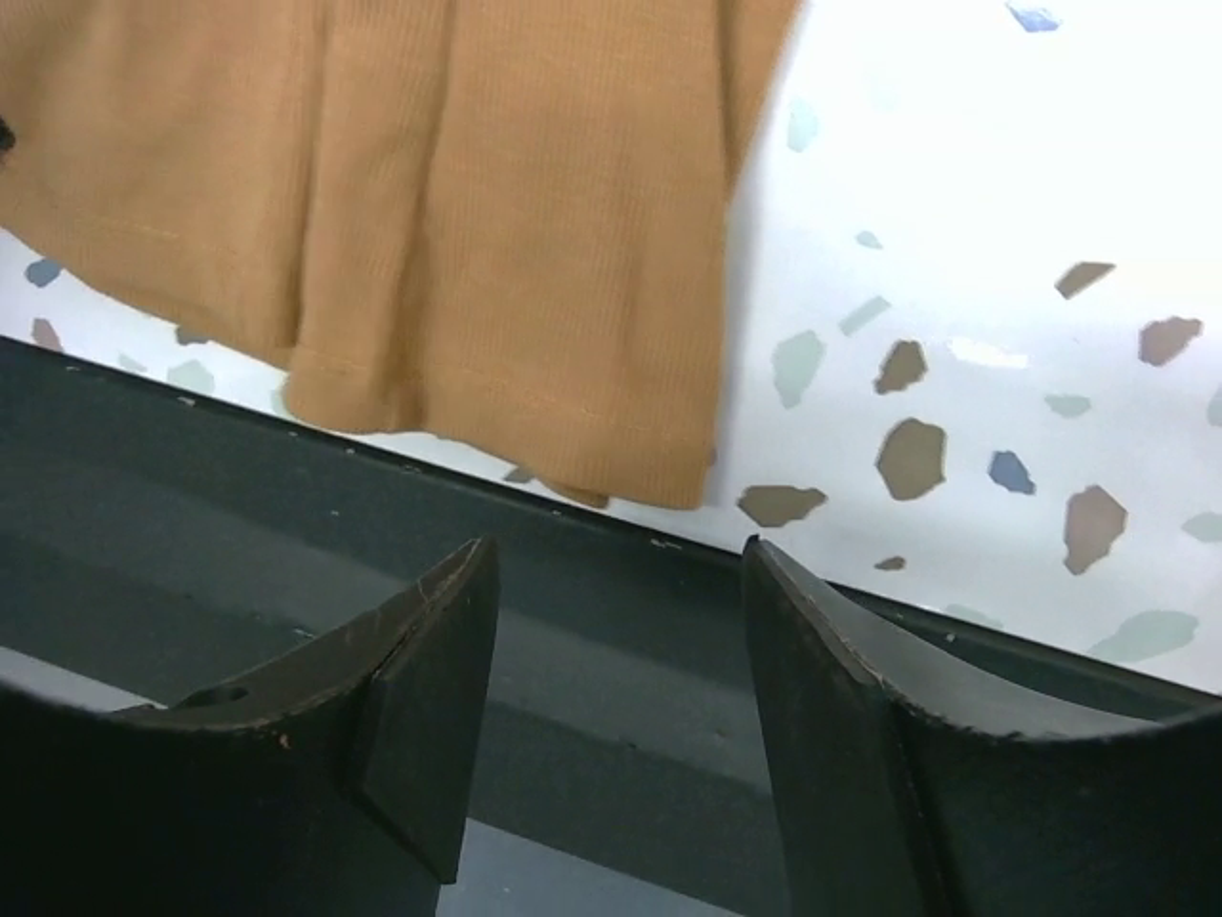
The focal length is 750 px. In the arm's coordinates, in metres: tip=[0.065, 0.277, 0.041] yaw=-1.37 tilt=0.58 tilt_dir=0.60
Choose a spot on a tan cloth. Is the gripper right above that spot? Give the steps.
Tan cloth: pixel (447, 209)
Spot straight below the gripper: (644, 516)
Error right in the image ≈ -0.044 m
Error up in the image ≈ 0.065 m
Image right, in the arm's axes = (cos(yaw), sin(yaw)) = (cos(-1.37), sin(-1.37)) = (0.199, -0.980)
Image up, in the arm's axes = (-sin(yaw), cos(yaw)) = (0.980, 0.199)
Move = error right × image right + error up × image up = -0.044 × (0.199, -0.980) + 0.065 × (0.980, 0.199) = (0.055, 0.056) m
Goal = tip + move = (0.065, 0.277) + (0.055, 0.056) = (0.120, 0.333) m
Distance to move = √(0.055² + 0.056²) = 0.078 m
Lined up (within 0.02 m)? 0.078 ≥ 0.02, so no
